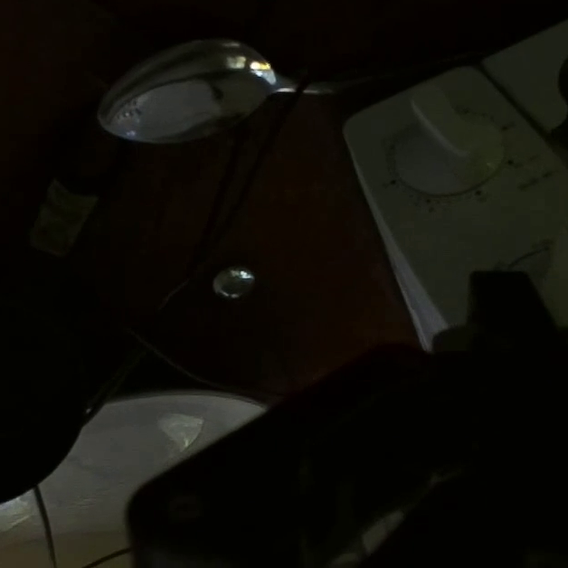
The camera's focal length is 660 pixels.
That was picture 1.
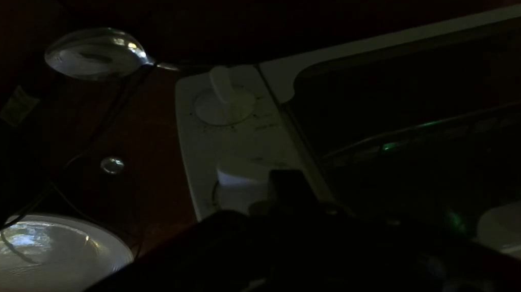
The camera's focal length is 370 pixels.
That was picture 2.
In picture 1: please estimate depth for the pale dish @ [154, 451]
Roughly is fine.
Approximately 40 centimeters.
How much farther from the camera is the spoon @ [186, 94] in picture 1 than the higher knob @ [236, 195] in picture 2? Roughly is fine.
4 centimeters.
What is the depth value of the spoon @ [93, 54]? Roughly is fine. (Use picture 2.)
Approximately 25 centimeters.
